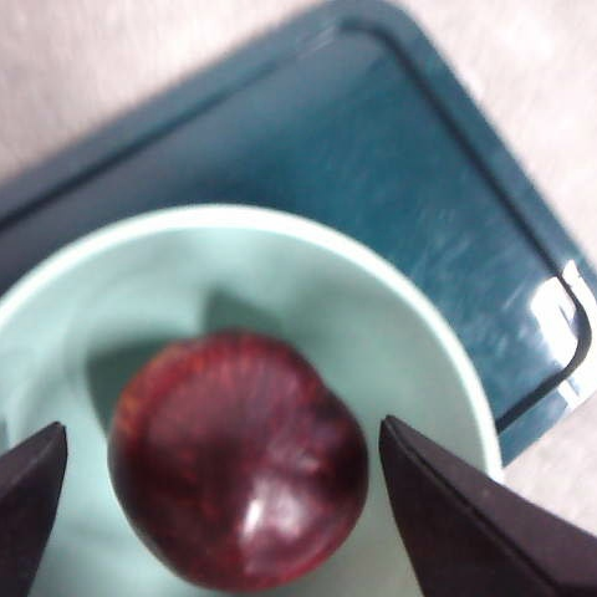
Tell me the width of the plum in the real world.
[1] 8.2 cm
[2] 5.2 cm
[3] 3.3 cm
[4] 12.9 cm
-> [2]
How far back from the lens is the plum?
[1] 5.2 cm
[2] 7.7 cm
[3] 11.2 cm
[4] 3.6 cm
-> [3]
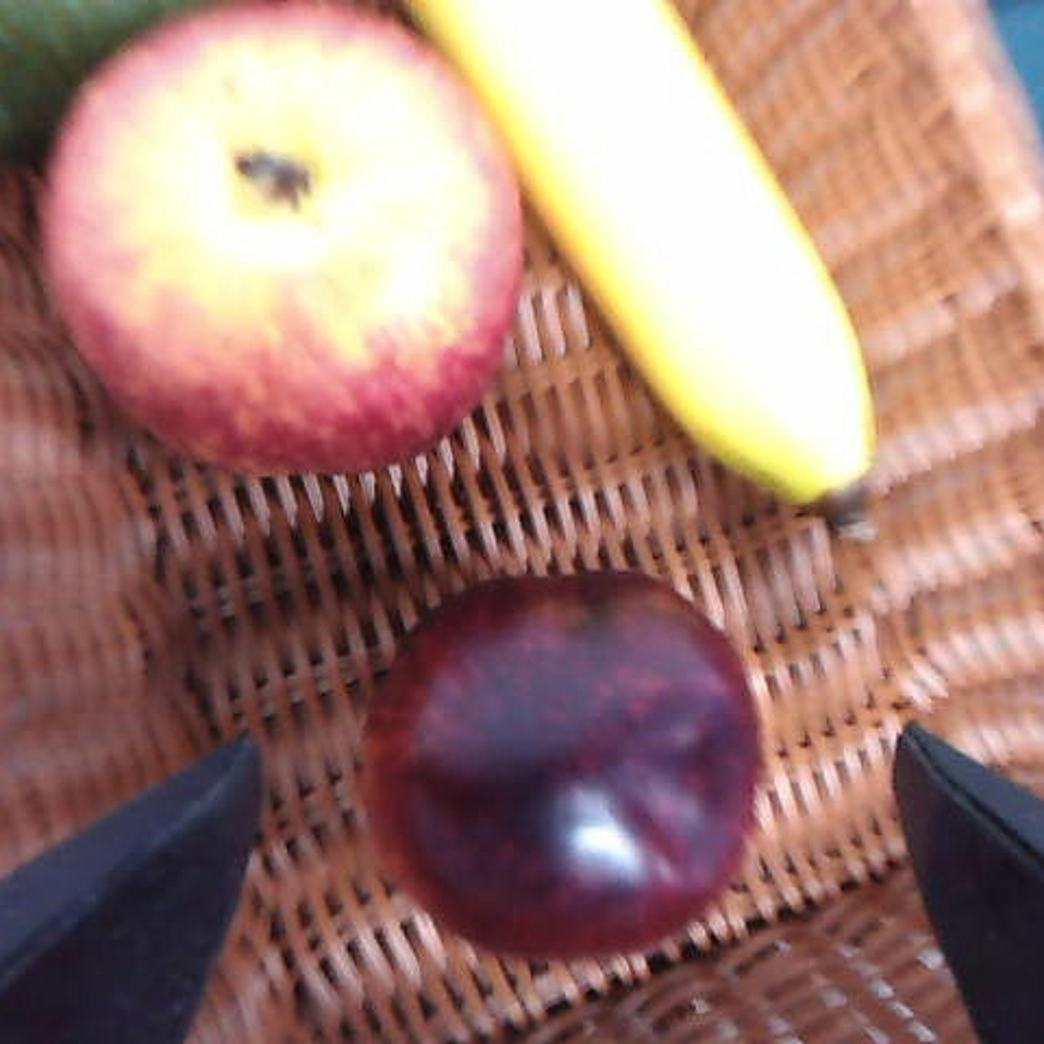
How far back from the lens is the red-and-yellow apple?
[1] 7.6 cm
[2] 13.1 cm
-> [2]
